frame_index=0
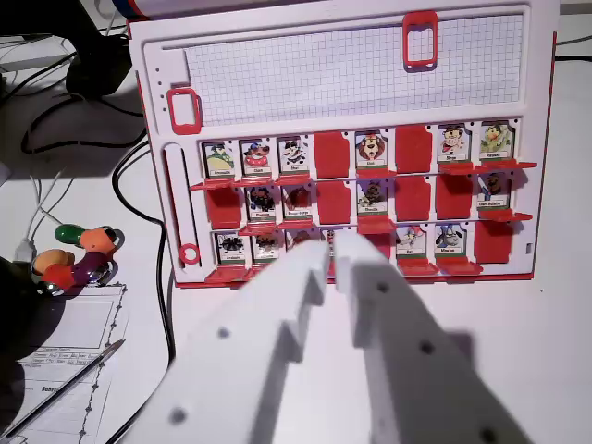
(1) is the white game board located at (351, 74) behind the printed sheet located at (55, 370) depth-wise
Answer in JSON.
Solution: {"estimate": false}
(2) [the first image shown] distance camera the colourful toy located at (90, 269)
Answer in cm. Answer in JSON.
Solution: {"estimate_cm": 30.6}
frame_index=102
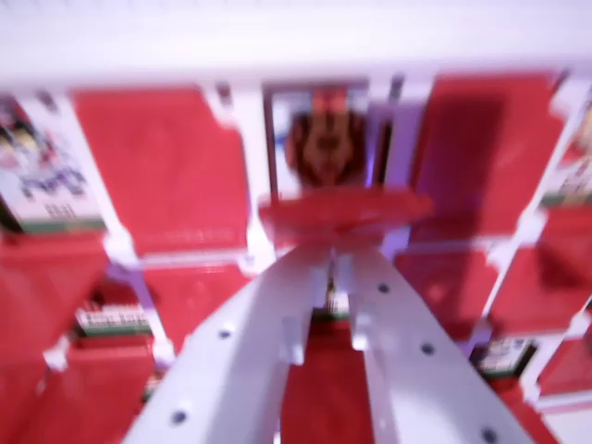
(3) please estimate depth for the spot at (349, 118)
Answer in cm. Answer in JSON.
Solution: {"estimate_cm": 6.6}
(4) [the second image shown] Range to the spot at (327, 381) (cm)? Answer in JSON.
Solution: {"estimate_cm": 8.7}
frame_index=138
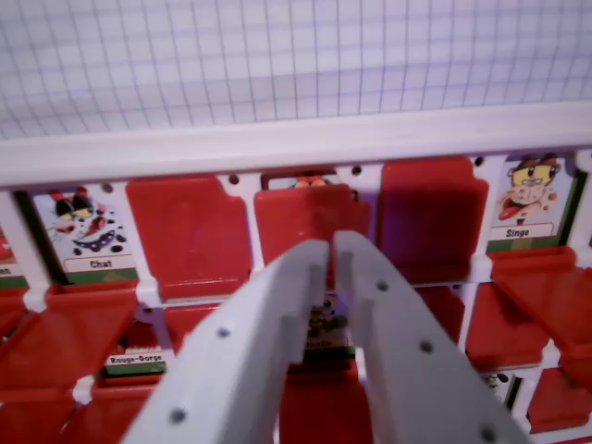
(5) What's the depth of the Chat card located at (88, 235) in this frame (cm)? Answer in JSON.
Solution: {"estimate_cm": 9.2}
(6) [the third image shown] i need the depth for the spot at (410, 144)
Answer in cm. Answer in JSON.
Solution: {"estimate_cm": 7.7}
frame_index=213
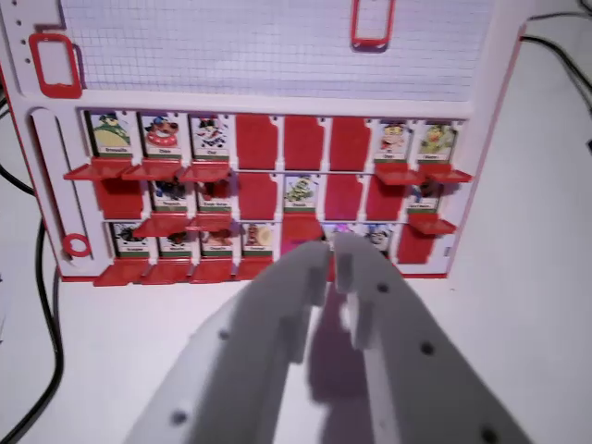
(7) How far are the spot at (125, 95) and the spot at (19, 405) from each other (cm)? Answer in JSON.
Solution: {"estimate_cm": 23.1}
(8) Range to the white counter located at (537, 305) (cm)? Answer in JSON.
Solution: {"estimate_cm": 27.7}
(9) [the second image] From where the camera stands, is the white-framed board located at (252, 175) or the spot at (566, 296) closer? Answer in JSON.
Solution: {"estimate": "white-framed board located at (252, 175)"}
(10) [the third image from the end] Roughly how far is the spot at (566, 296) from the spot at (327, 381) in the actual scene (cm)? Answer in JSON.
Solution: {"estimate_cm": 7.2}
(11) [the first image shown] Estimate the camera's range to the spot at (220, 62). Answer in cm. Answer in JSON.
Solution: {"estimate_cm": 24.4}
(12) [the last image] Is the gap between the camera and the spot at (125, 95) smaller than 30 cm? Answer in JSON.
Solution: {"estimate": true}
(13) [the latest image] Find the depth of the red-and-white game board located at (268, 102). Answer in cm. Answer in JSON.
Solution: {"estimate_cm": 20.4}
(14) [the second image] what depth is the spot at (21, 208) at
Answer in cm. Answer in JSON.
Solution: {"estimate_cm": 7.5}
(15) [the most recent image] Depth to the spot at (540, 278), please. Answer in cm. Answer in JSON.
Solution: {"estimate_cm": 28.7}
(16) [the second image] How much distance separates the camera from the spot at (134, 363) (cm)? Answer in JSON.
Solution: {"estimate_cm": 9.3}
